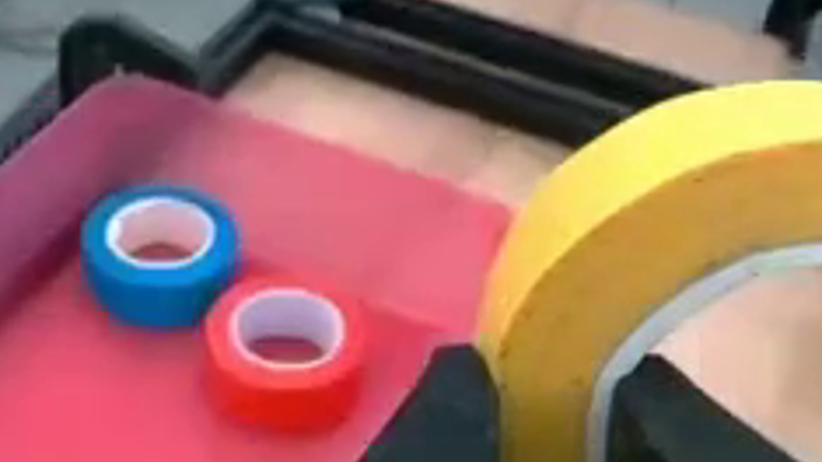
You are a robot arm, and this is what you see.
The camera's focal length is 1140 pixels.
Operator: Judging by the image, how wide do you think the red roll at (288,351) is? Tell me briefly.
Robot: I'd say 56 millimeters.
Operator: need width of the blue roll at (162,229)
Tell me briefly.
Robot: I'd put it at 58 millimeters.
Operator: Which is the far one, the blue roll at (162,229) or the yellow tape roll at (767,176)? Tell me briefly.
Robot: It would be the blue roll.
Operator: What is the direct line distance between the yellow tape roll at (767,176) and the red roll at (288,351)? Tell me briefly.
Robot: Around 367 millimeters, point to point.
